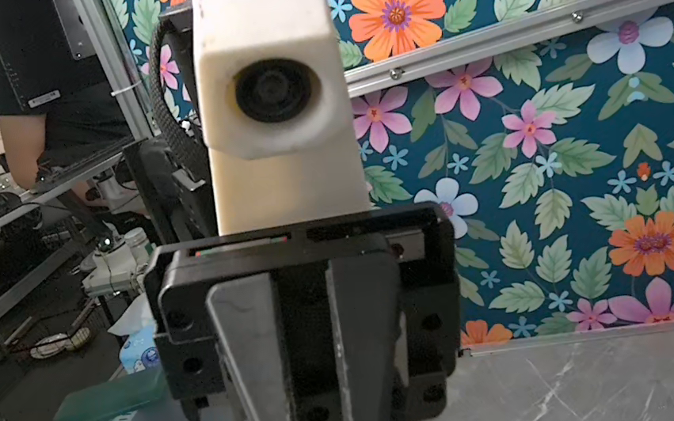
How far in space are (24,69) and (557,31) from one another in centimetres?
76.1

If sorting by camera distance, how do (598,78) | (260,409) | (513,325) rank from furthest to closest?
(513,325) > (598,78) > (260,409)

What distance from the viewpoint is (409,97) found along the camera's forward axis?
718 millimetres

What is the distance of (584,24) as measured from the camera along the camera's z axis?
62.2 cm

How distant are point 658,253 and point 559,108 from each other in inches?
9.29

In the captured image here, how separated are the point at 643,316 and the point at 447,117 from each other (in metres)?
0.388

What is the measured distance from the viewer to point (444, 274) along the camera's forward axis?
0.608 feet

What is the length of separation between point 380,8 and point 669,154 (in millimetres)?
398

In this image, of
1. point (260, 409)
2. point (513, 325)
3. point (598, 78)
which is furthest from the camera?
point (513, 325)

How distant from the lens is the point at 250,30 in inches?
4.89

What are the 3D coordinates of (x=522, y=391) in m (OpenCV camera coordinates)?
(0.230, 0.212, 0.678)

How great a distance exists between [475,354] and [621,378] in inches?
7.10

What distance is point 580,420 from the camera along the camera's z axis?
0.615m

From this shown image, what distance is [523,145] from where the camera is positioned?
2.348 ft

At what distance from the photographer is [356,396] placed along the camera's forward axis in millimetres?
134

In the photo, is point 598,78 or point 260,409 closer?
point 260,409

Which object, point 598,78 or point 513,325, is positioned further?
point 513,325

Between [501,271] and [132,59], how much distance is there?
61.1 cm

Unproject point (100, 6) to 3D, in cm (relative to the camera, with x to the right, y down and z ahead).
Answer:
(-32.8, -26.6, 72.6)

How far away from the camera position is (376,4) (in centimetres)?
67.4

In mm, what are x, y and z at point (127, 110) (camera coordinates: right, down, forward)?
(-305, -138, 767)

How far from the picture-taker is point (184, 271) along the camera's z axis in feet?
0.556

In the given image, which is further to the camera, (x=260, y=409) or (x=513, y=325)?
(x=513, y=325)
